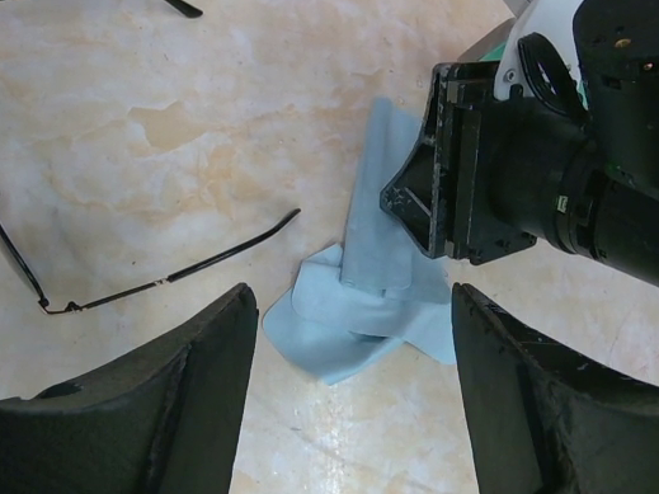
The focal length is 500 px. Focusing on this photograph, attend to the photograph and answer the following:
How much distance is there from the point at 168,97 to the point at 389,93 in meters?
0.154

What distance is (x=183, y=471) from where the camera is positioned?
91 mm

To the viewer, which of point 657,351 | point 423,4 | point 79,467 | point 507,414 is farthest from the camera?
point 657,351

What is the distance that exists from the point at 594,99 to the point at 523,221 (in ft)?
0.296

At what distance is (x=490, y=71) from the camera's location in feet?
0.723

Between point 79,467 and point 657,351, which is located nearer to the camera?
point 79,467

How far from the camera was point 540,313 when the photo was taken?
1.216ft

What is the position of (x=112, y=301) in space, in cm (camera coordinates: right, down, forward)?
(-11.3, 2.8, 26.3)

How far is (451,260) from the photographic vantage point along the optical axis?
348 millimetres

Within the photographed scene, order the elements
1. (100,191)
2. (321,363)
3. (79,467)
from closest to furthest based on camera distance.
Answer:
(79,467)
(100,191)
(321,363)

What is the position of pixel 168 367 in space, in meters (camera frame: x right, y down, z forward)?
(-0.028, 0.021, 0.088)

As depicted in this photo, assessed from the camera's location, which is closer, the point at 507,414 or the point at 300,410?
the point at 507,414

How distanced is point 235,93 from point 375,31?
0.124m

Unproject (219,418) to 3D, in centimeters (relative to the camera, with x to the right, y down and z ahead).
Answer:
(-2.4, 3.8, 11.2)

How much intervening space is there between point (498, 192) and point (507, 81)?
0.049m

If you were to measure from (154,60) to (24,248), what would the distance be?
5.06 inches

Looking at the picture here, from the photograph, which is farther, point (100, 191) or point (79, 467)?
point (100, 191)

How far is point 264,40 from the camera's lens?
326mm

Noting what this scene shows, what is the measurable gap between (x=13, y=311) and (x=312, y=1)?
0.268m

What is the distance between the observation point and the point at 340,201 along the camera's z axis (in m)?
0.324

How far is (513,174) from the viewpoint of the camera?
21.7 centimetres

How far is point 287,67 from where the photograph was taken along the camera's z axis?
328 millimetres

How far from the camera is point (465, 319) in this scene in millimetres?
129
